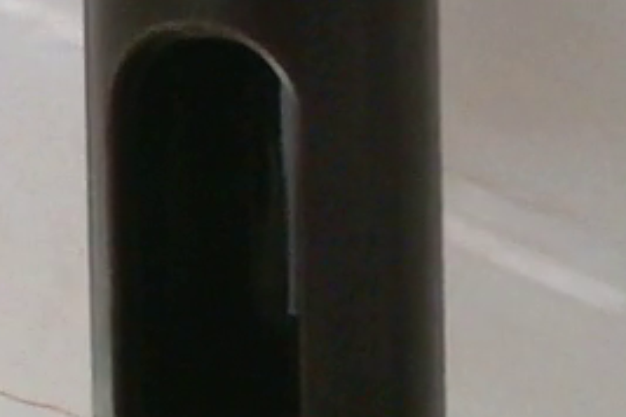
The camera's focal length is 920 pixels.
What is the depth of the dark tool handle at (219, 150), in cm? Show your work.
Physical span ≈ 2.1 cm
Edge pixels: (91, 153), (436, 147)
Span in the image = √((436 − 91)² + (153 − 147)²) = 345 px
Distance = focal length × physical span ÷ span in the image = 920 × 2.1 ÷ 345 = 5.6 cm
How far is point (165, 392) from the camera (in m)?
0.058
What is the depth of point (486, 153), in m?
0.128
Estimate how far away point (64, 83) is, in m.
0.138
